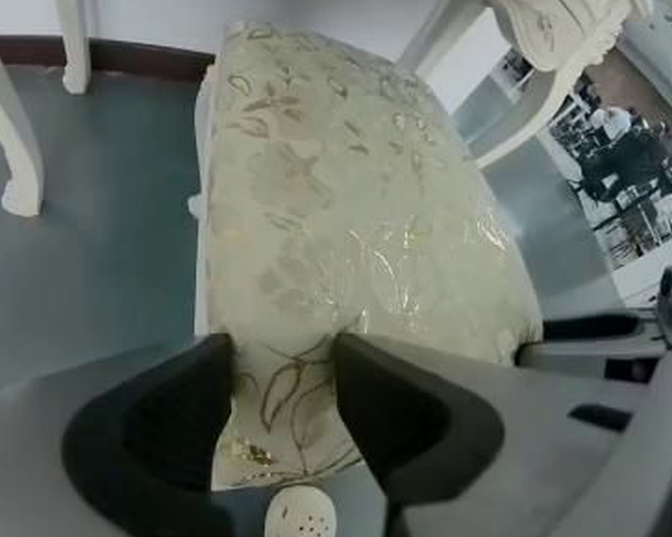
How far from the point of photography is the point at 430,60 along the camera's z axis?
66.7cm

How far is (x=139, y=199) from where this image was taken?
484mm

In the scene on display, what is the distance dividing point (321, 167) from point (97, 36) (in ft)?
2.787

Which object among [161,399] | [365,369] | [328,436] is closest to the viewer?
[161,399]

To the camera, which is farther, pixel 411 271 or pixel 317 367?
pixel 411 271

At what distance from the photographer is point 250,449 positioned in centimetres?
10.7

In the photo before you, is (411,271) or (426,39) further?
(426,39)

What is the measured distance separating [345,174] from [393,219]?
3.2 cm

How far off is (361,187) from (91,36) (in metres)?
0.877

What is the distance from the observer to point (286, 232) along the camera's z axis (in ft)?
0.379

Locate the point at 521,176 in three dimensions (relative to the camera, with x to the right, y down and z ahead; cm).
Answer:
(160.7, -69.6, 216.8)

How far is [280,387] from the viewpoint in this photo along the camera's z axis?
0.106 m

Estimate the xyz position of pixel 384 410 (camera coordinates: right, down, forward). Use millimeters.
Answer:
(15, 41, 82)

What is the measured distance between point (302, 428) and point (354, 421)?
26 mm

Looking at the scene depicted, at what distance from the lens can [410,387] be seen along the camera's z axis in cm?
7.2

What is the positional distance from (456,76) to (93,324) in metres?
1.226

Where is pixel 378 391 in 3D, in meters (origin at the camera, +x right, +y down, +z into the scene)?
(0.013, 0.037, 0.085)

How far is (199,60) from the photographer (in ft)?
1.854

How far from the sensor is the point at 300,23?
0.559 metres

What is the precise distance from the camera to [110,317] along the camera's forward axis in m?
0.405

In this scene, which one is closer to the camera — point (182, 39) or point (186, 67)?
point (182, 39)

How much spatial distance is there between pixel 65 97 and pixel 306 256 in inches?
33.06

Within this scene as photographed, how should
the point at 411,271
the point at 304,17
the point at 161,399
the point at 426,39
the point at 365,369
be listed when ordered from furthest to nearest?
the point at 426,39, the point at 304,17, the point at 411,271, the point at 365,369, the point at 161,399
